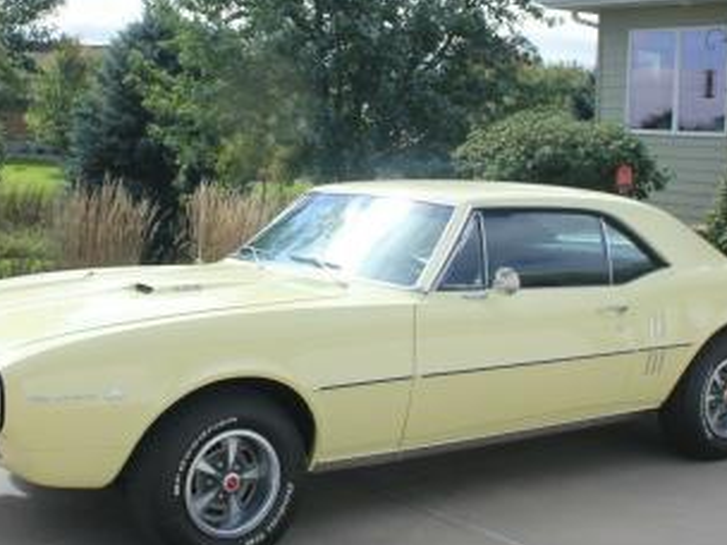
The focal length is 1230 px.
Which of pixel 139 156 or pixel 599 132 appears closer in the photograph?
pixel 599 132

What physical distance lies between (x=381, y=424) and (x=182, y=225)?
28.5 feet

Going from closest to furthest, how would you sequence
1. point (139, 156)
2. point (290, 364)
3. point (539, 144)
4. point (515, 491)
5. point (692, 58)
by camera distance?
point (290, 364), point (515, 491), point (539, 144), point (692, 58), point (139, 156)

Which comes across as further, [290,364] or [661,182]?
[661,182]

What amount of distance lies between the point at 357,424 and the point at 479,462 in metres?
1.44

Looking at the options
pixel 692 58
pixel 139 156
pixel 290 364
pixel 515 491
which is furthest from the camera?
pixel 139 156

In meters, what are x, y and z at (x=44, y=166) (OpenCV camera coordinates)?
(-13.48, -4.49, 51.42)

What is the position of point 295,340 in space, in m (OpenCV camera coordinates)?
(-0.27, 0.27, 4.88)

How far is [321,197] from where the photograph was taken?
21.0 ft

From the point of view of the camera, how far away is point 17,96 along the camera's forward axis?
19540mm

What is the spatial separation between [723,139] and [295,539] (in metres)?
13.4

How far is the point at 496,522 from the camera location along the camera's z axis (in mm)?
5400

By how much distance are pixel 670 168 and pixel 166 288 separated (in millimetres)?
13356

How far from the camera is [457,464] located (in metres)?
6.27

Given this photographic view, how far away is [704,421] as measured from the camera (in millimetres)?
6404

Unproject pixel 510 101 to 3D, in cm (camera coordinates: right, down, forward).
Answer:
(241, -281, 2020)

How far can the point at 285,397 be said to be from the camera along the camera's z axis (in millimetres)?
4953

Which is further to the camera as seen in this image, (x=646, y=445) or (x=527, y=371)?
(x=646, y=445)

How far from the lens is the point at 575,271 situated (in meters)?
5.97

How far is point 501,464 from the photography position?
6.30 meters

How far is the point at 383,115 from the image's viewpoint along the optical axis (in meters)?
19.1

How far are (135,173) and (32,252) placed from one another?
31.3 feet

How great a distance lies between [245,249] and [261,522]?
189cm
